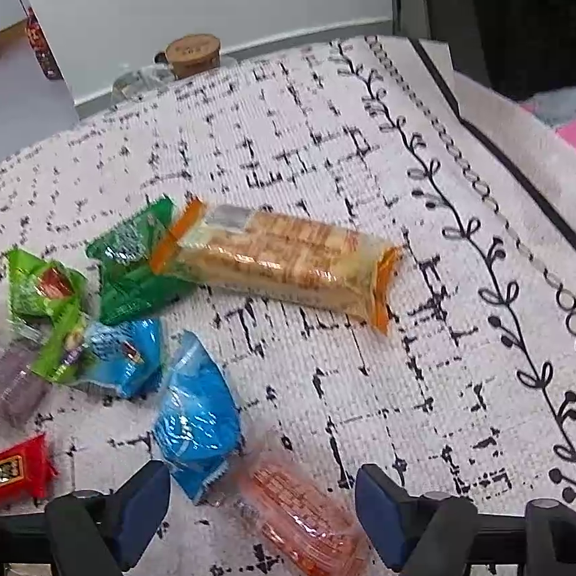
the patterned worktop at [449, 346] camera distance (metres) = 0.196
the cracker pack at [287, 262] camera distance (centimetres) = 20.3
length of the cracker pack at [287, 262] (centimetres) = 10.2
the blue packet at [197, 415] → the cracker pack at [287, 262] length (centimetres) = 7.2
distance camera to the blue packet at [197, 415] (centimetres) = 18.3
